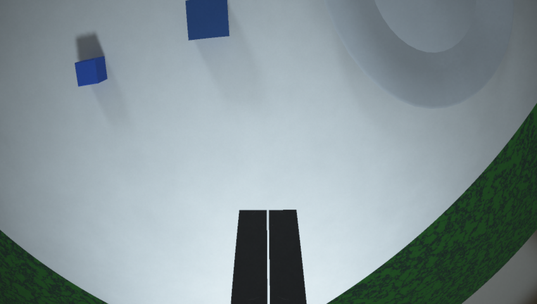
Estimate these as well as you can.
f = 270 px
* **jaw tip to the block at (207,19) distance (centimetres):** 13.4
* **forward end effector travel left to the cube at (91,71) (centimetres):** 10.4
* **the surface at (504,69) distance from lens (centimetres):** 23.6
